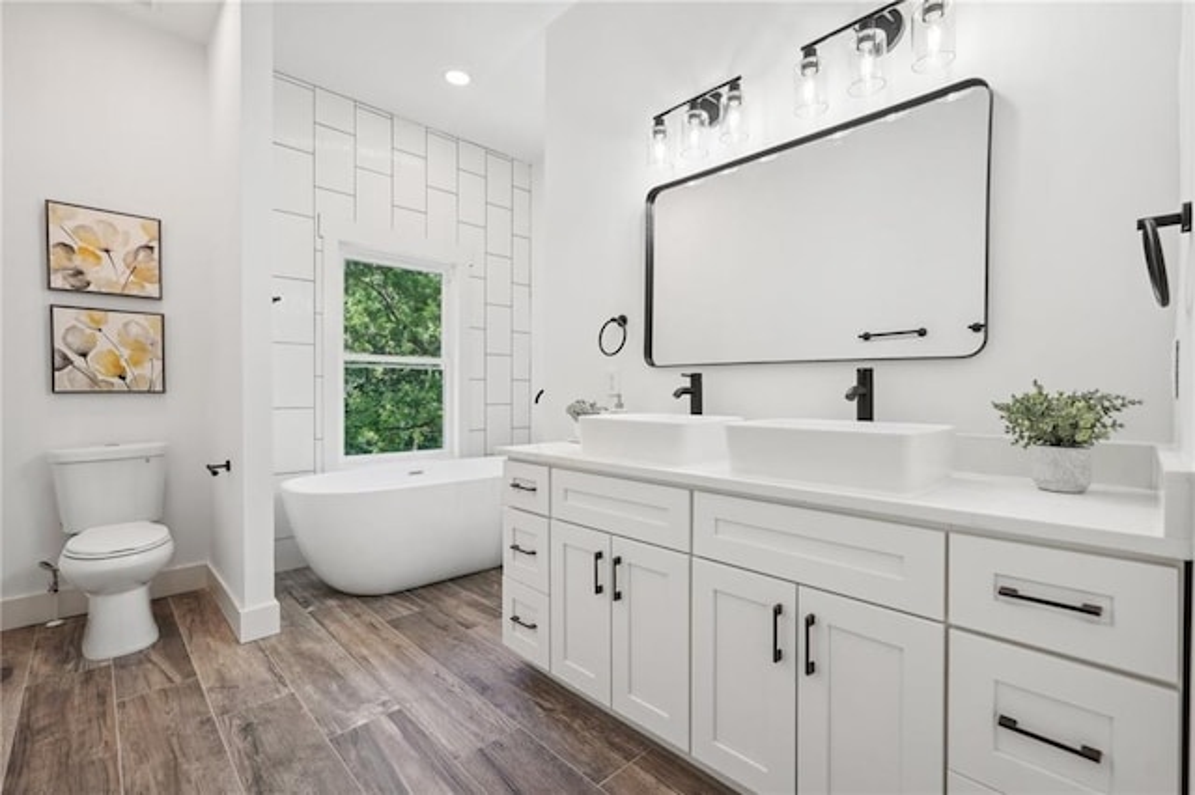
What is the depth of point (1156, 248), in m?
1.030
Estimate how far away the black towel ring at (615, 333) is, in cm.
246.7
